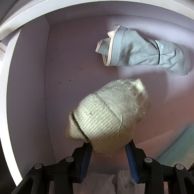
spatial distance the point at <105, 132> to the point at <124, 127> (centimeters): 1.6
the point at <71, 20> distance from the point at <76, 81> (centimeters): 15.9
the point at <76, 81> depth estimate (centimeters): 16.6
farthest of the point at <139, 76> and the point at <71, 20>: point at <71, 20>
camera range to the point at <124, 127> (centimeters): 8.3
